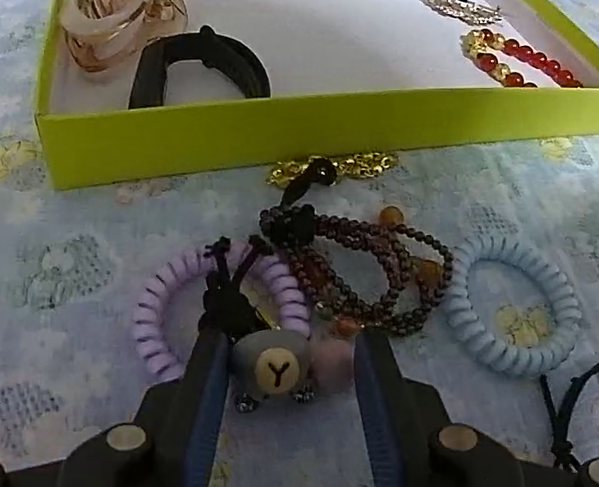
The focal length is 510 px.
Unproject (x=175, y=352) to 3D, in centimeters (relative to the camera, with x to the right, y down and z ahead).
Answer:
(-3.5, 3.1, 13.8)

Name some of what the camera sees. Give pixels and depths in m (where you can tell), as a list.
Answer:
- black band (205, 70)
- light blue spiral hair tie (515, 311)
- purple spiral hair tie (166, 311)
- silver clip (450, 1): 0.286 m
- red bead bracelet (524, 57)
- grey bear charm (270, 367): 0.118 m

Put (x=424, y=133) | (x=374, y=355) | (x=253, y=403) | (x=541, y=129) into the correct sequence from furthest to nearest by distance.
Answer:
(x=541, y=129), (x=424, y=133), (x=253, y=403), (x=374, y=355)

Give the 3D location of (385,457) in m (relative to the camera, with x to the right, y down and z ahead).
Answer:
(0.015, 0.038, 0.084)

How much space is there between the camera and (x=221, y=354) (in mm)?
109

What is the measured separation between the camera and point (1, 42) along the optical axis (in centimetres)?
21.6

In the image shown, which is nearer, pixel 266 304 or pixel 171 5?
pixel 266 304

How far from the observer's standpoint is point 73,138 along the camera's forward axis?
148mm

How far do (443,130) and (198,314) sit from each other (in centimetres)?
12.1

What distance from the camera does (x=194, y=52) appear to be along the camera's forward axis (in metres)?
0.205

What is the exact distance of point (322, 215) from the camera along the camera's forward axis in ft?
0.527

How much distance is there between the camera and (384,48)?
244 mm

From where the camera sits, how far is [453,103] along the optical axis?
18.4cm

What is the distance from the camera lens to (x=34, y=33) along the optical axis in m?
0.223

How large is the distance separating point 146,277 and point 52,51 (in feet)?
0.335

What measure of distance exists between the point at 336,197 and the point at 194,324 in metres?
0.069

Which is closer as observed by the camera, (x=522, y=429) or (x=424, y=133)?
(x=522, y=429)

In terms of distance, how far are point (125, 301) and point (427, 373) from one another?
0.092 metres
